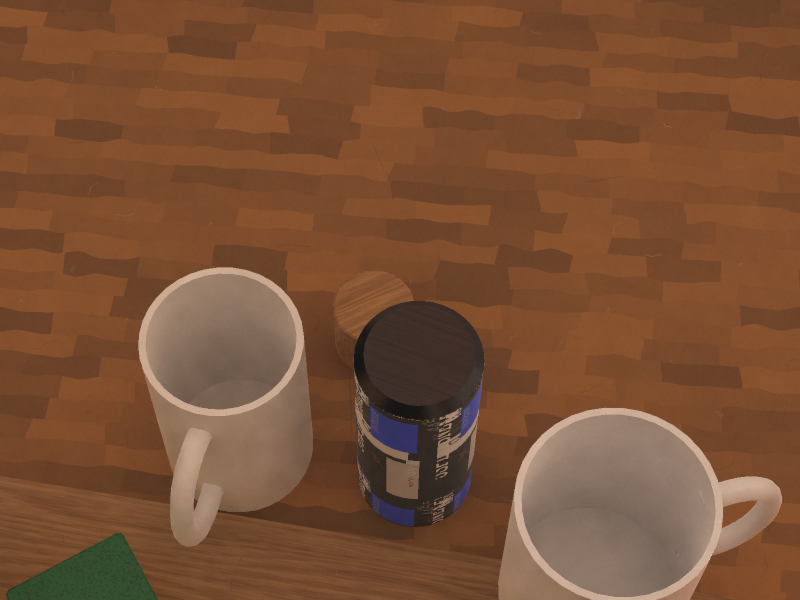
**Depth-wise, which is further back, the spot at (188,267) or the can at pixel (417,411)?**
the spot at (188,267)

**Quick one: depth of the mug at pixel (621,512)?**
82.5cm

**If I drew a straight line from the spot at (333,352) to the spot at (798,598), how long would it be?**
24.7cm

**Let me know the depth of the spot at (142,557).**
82.0cm

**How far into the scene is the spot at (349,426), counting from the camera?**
85.3cm

